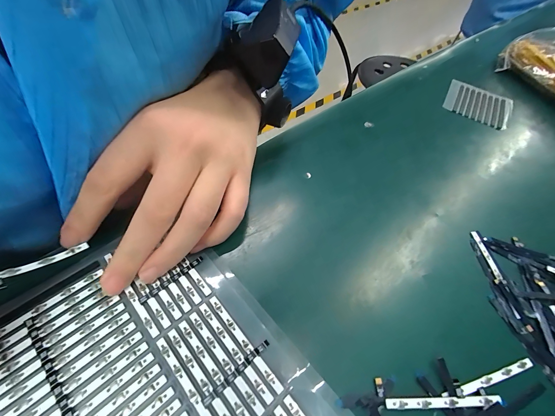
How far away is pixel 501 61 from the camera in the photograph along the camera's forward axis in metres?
0.347

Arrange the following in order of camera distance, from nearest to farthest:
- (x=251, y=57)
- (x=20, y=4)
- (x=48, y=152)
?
1. (x=20, y=4)
2. (x=48, y=152)
3. (x=251, y=57)

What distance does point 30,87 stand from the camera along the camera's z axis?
0.349 ft

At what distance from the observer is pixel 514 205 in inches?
8.38

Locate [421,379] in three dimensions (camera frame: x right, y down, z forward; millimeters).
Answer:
(75, 90, 134)

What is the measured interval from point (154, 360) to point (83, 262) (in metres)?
0.075

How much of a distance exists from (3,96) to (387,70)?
112.9 centimetres

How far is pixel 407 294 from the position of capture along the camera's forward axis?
0.530ft

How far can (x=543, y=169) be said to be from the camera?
0.236 metres

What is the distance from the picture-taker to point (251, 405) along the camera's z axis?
4.84 inches

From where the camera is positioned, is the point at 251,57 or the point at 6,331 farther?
the point at 251,57

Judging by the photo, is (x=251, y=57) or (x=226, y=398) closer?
(x=226, y=398)

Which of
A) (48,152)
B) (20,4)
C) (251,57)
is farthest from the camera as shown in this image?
(251,57)

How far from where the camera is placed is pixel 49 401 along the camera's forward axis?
118mm

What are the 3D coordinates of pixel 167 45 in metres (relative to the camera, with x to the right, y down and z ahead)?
(-0.060, -0.089, 0.144)

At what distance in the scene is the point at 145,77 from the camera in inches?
5.57

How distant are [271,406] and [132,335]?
79 millimetres

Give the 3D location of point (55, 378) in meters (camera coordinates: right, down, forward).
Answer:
(-0.105, 0.081, 0.123)

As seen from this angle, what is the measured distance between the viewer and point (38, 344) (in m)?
0.130

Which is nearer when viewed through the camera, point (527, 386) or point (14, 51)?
point (14, 51)

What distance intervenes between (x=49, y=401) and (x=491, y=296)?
246mm

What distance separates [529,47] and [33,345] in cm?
55.9

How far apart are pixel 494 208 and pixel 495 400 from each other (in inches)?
5.67
